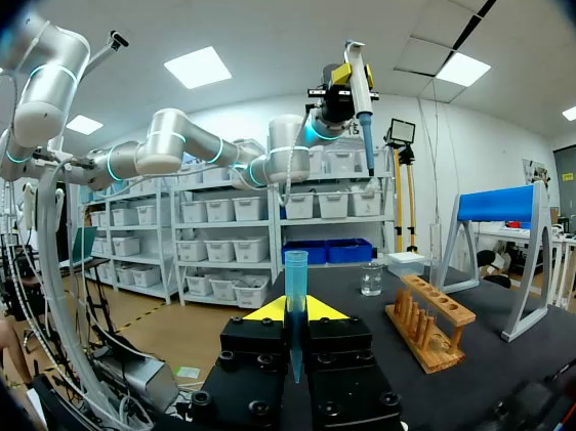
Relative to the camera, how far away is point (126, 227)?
7.558 feet

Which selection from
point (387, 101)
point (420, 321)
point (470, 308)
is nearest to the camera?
point (420, 321)

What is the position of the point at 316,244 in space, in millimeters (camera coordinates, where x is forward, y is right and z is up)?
(2452, 322, -328)

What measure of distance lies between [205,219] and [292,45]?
2049mm

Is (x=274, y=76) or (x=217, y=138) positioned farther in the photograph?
(x=274, y=76)

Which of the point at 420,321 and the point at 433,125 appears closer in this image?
the point at 420,321

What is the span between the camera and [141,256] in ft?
8.163

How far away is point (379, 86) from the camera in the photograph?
2275 millimetres

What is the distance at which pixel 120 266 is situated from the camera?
98.15 inches

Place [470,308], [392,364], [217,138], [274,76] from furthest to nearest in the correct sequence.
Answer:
[274,76] > [217,138] > [470,308] > [392,364]

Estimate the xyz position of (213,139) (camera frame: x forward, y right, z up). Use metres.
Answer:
(0.671, -0.252, 0.256)

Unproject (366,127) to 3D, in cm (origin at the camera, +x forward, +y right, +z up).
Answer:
(26.0, 10.4, 11.9)

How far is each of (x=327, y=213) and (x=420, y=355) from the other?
174.0cm

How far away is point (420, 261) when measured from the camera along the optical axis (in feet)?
2.085

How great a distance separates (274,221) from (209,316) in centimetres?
119.7

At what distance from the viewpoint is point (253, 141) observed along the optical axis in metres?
2.135

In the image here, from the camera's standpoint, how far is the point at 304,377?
239mm

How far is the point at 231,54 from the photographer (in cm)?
171.1

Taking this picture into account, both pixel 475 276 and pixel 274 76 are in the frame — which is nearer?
pixel 475 276

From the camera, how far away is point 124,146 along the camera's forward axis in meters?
0.497

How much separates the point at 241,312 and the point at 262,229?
999 mm

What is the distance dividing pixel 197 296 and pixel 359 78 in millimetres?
2543

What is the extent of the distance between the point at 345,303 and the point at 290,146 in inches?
16.59
